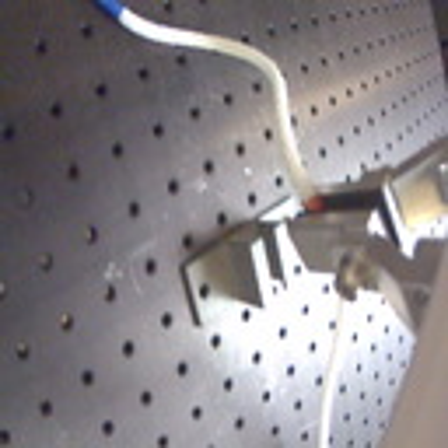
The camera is 17.7 cm above the table.
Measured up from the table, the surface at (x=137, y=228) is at 0.0 cm.
